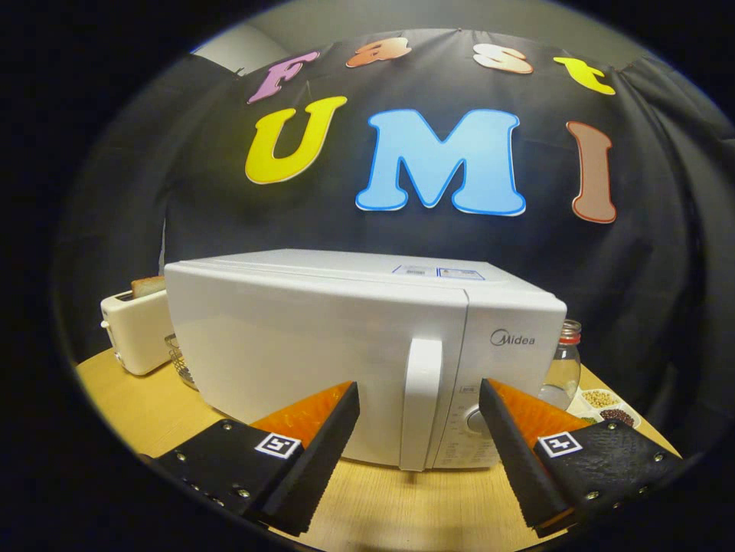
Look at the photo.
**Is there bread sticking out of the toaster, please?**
Yes, some bread is visible at the top of the toaster.

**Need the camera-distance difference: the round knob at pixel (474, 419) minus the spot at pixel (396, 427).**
-2.4 cm

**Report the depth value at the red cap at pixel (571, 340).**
14.1 cm

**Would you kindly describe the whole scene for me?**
A white appliance with a vertical handle stands on a light wooden table, with a cream toaster to its left and a clear jar to its right. Behind it, large colourful letters hang on a dark curtain. Two gripper fingers with orange parts reach in from the bottom of the view.

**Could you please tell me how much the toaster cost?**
Sorry, the photo can't show that.

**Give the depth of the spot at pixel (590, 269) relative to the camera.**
37.7 cm

